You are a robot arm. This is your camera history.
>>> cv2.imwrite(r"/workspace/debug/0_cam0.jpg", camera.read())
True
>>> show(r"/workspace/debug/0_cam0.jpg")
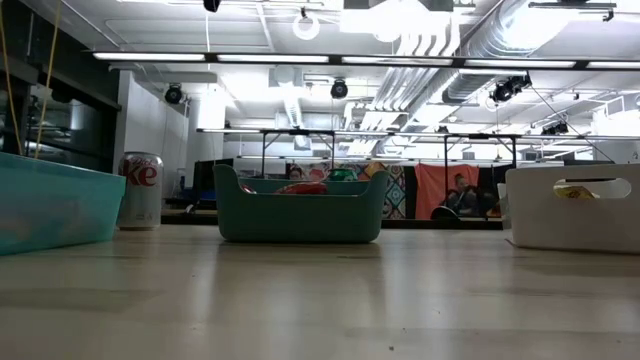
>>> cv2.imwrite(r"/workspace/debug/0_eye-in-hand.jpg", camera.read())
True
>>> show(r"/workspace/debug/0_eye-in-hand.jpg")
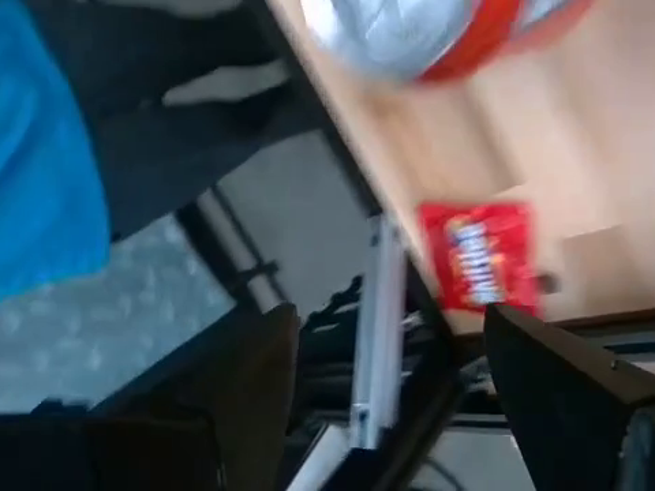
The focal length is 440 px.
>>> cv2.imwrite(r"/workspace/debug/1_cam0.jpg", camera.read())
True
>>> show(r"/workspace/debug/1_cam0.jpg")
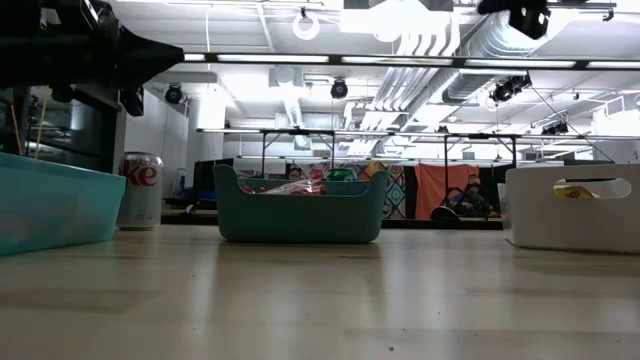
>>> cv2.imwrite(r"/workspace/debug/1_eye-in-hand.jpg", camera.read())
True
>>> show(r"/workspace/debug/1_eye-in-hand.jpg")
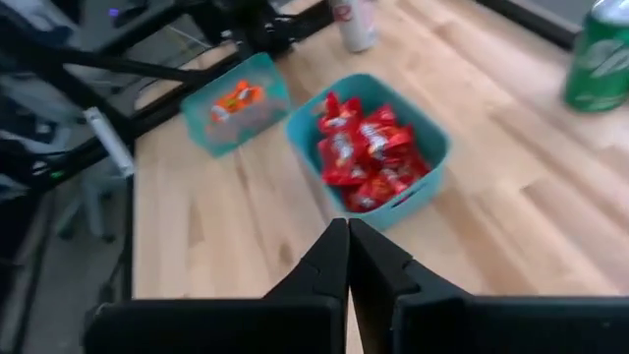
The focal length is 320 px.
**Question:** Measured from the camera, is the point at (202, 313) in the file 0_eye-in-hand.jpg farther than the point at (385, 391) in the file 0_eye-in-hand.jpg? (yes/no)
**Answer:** Yes

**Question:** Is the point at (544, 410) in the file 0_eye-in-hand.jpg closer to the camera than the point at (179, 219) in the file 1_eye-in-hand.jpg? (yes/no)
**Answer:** Yes

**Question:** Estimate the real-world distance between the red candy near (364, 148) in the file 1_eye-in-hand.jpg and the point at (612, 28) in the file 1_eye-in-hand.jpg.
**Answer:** 26.2 centimetres

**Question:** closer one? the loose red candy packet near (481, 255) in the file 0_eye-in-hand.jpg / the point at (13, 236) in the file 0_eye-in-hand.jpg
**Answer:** The loose red candy packet near (481, 255) in the file 0_eye-in-hand.jpg

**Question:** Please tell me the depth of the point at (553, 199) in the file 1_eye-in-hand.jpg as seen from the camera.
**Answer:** 34.8 centimetres

